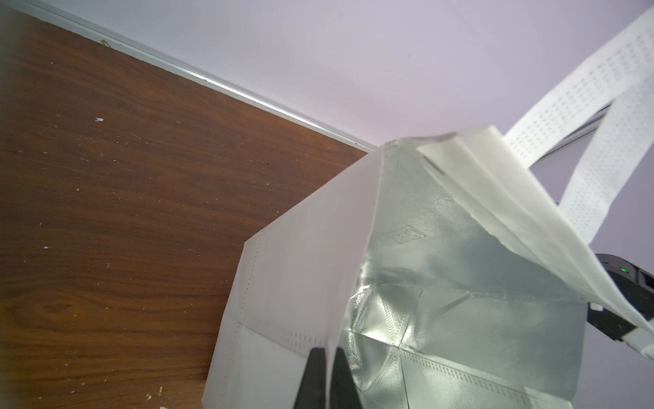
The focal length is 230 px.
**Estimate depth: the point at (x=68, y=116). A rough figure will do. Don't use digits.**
Two hundred ninety-seven millimetres

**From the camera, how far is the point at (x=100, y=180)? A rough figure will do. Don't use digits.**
Two hundred eighty-nine millimetres

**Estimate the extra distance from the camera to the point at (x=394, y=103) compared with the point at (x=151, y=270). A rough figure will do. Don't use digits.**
Two hundred forty millimetres

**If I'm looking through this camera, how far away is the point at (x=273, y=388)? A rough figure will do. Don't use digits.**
One hundred twenty-six millimetres

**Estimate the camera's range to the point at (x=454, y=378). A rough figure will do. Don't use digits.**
Two hundred fifty-one millimetres

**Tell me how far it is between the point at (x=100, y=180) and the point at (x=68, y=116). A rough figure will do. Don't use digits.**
Ninety-four millimetres

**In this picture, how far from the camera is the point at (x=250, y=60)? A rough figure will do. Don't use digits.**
Four hundred thirty-three millimetres

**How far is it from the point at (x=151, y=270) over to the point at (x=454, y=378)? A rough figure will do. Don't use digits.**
Three hundred seventy-two millimetres

